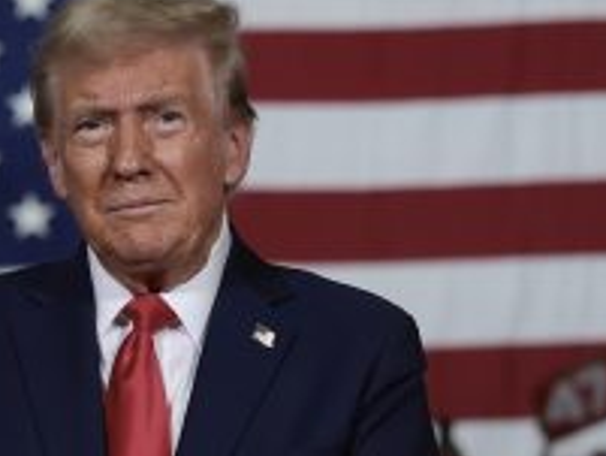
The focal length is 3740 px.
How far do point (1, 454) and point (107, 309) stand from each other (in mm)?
126

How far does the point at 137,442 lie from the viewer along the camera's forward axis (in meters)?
2.49

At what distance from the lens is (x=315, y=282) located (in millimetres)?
2603

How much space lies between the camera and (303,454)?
8.18 ft

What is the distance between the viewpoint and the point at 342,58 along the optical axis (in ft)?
43.5

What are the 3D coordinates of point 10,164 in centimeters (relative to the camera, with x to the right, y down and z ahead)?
(-105, -23, 1345)

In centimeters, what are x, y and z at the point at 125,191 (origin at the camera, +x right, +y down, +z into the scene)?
(-12, -2, 246)

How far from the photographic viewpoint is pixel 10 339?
2.54m

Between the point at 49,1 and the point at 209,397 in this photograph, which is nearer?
the point at 209,397

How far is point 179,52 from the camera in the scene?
247cm

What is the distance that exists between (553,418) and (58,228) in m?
2.28

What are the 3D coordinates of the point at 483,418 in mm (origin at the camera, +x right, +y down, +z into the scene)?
(628, 660, 12999)

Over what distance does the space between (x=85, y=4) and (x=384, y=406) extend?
1.12 feet

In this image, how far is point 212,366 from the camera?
8.19 feet

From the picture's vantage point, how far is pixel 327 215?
13.1 m

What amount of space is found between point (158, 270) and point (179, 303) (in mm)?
30

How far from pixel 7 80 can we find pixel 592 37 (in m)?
2.11

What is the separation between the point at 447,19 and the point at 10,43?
1.59 metres

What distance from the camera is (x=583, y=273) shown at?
42.9 ft
